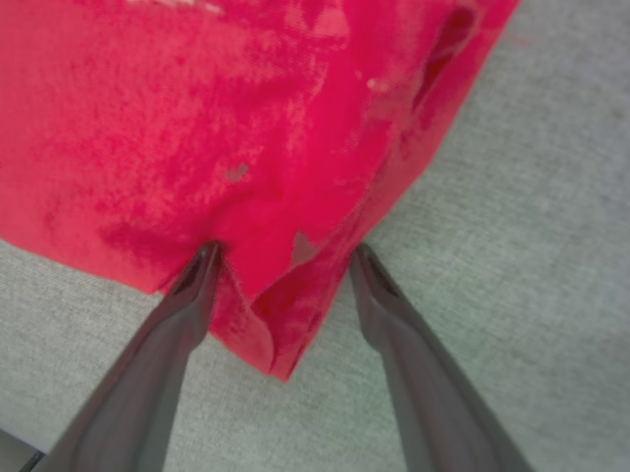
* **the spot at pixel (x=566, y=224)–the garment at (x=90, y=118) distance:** 13 cm
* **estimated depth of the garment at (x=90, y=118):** 8 cm
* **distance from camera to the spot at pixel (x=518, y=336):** 10 cm
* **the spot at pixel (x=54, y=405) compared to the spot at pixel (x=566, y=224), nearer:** The spot at pixel (x=566, y=224)
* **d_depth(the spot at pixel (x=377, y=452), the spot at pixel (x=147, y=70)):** 4 cm
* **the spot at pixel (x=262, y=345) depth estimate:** 10 cm
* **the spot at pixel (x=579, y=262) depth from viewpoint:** 9 cm
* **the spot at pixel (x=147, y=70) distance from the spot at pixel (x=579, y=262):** 13 cm
